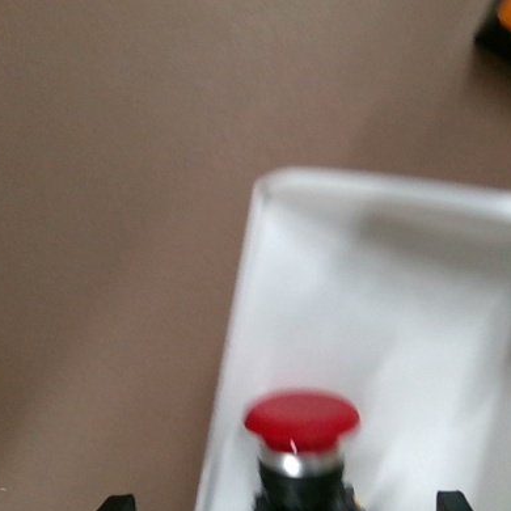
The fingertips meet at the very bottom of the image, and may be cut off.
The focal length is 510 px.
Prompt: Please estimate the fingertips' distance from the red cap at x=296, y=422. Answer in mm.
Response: 25

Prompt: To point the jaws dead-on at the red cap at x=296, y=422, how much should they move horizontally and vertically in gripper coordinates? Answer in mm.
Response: right: 3 / up: 23

